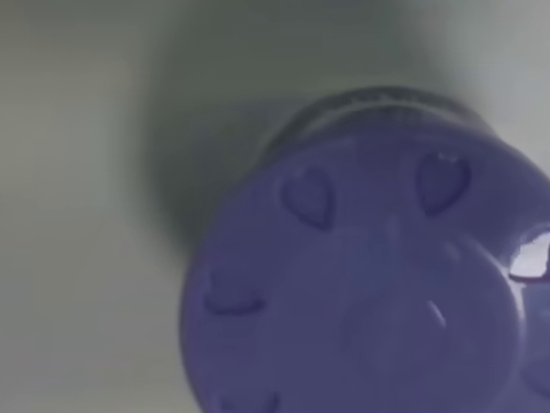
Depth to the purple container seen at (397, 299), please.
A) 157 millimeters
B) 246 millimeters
A
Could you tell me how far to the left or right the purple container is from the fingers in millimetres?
Right: 9 millimeters
